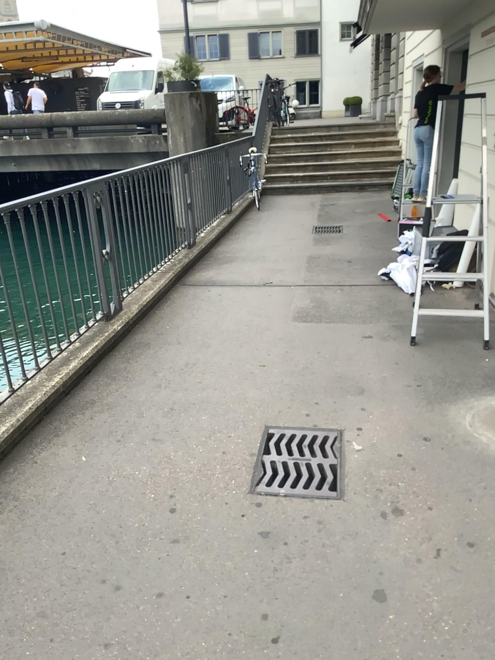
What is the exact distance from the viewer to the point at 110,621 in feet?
5.80

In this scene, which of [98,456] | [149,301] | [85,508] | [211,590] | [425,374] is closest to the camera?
[211,590]

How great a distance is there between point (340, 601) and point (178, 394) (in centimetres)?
165

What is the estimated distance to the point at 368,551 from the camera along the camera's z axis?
6.57 ft

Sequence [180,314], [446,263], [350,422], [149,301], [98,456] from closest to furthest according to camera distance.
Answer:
[98,456] → [350,422] → [446,263] → [180,314] → [149,301]

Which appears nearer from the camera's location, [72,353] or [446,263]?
[72,353]

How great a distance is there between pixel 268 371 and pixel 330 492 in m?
1.20

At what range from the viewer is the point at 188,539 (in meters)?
2.11

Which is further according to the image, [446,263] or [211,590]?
[446,263]

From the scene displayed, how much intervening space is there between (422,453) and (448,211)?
73.0 inches

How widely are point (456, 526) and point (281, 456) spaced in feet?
2.73

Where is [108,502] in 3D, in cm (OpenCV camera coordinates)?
(-59, 77, 233)

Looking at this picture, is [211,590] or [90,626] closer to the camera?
[90,626]

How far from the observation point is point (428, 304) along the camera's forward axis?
4.10 meters

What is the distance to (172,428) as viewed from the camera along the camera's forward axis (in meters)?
2.87

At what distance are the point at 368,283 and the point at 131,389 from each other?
2591mm

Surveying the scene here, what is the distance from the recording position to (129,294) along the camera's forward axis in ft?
14.9

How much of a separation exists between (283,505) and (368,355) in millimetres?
1557

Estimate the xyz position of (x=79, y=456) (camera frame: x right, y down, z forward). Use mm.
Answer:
(-807, 647, 2645)

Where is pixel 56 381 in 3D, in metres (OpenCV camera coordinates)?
(-1.09, 0.34, 3.13)

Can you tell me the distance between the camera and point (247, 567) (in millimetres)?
1963

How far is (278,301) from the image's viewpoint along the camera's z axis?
4664 millimetres

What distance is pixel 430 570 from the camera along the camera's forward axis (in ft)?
6.24
